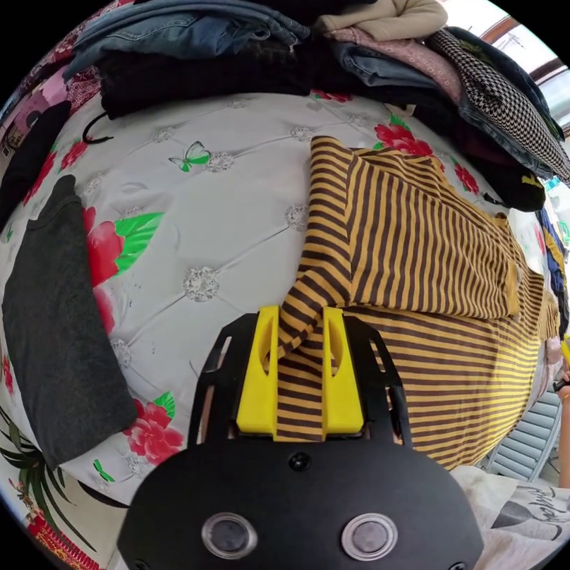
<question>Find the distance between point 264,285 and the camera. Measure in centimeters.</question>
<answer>Its depth is about 19.6 cm.</answer>
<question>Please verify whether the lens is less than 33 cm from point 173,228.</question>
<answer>Yes</answer>
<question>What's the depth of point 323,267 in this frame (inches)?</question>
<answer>The depth is 7.0 in.</answer>
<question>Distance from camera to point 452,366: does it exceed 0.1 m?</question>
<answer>Yes</answer>
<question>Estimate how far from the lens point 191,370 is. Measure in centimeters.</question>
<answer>Somewhere near 17.3 cm.</answer>
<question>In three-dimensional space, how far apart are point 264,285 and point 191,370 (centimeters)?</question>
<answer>roughly 11.1 cm</answer>
